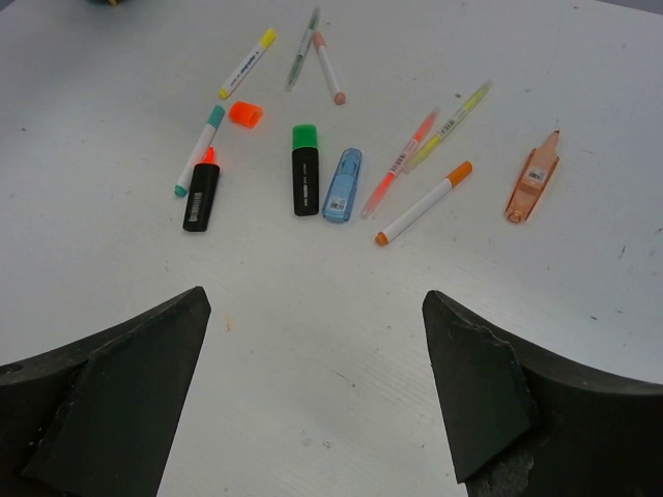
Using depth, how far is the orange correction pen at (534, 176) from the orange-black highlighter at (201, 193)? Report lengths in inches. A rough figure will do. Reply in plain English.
I'd say 13 in.
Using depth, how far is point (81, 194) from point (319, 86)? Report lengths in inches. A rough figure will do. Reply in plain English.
I'd say 12 in.
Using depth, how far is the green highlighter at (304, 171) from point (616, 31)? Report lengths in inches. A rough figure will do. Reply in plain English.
I'd say 16 in.
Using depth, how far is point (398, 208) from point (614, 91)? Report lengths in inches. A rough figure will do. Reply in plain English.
I'd say 11 in.
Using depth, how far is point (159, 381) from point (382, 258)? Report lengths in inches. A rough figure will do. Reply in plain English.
I'd say 11 in.
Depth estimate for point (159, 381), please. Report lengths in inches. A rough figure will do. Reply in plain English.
Roughly 4 in.
